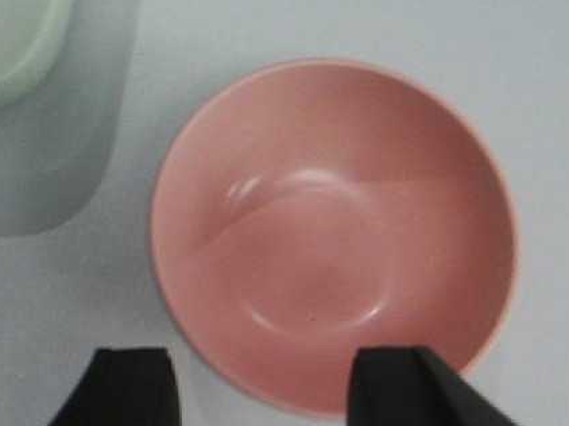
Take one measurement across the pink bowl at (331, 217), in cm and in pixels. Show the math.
Real size: about 13.0 cm
Edges: (163, 294), (495, 169)
Size in pixels = sqrt((495 - 163)^2 + (294 - 169)^2) = 355 px
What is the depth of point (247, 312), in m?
0.283
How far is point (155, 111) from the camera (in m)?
0.309
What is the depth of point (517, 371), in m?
0.295
